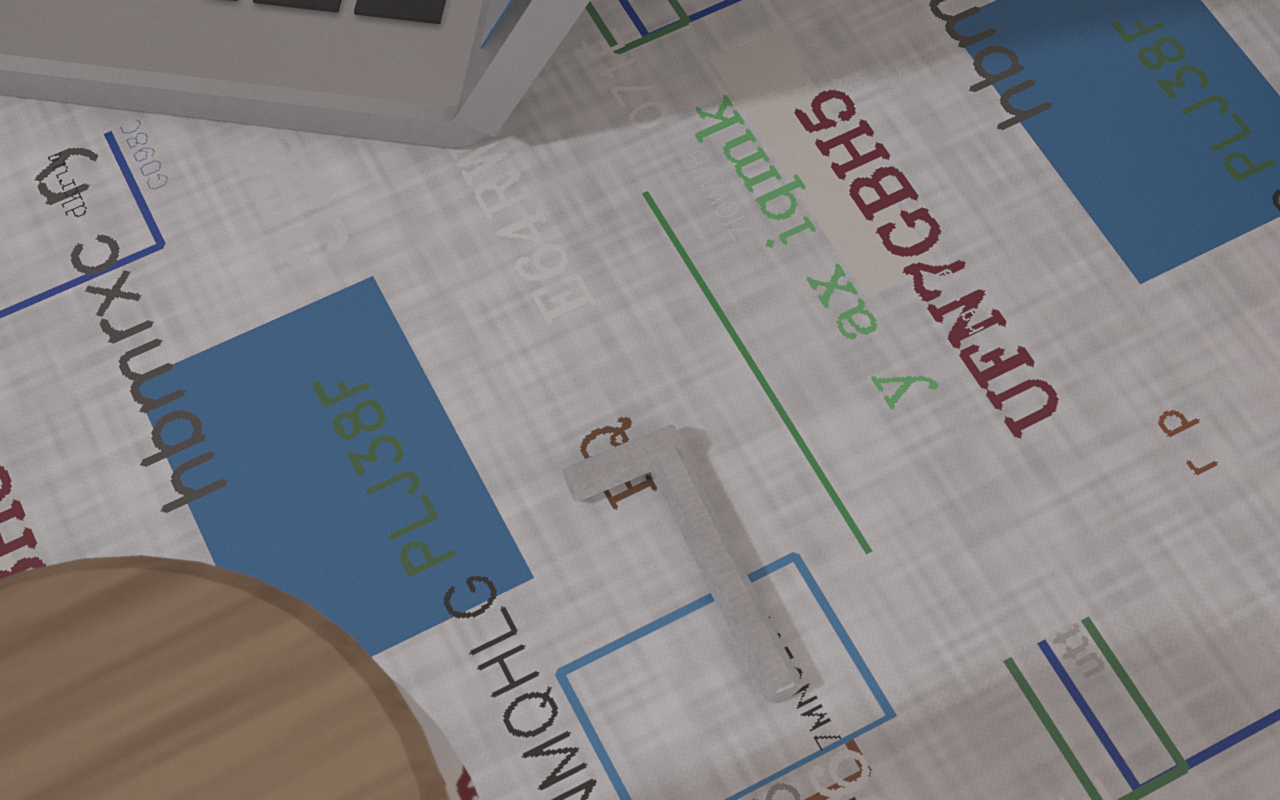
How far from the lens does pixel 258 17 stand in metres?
0.359

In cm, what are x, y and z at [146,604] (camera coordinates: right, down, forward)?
(-4.1, 1.7, 16.4)

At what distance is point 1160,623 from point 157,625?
0.646ft

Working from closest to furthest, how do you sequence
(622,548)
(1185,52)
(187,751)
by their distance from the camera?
(187,751), (622,548), (1185,52)

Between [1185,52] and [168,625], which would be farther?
[1185,52]

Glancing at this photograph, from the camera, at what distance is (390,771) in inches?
6.19

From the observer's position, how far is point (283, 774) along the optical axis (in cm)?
15.7

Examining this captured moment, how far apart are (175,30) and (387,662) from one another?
0.126 m

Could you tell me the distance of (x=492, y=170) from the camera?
0.357 meters

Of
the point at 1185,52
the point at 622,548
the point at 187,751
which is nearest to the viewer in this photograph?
the point at 187,751

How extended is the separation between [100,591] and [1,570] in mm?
169

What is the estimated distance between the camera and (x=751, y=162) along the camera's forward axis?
14.05 inches

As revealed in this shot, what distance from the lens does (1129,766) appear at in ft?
1.000

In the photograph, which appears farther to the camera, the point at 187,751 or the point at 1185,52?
the point at 1185,52

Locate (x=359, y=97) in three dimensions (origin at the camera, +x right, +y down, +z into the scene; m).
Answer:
(-0.050, -0.054, 0.350)

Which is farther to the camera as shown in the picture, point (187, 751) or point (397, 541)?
point (397, 541)

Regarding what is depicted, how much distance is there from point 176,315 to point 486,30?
7.4cm

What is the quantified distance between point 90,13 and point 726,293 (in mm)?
128

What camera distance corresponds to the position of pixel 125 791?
15.7 cm

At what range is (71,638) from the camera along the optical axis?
163 mm

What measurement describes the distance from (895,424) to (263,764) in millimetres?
191

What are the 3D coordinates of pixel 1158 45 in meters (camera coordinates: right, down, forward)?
(0.097, -0.066, 0.368)

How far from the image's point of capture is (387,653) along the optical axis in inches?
12.40
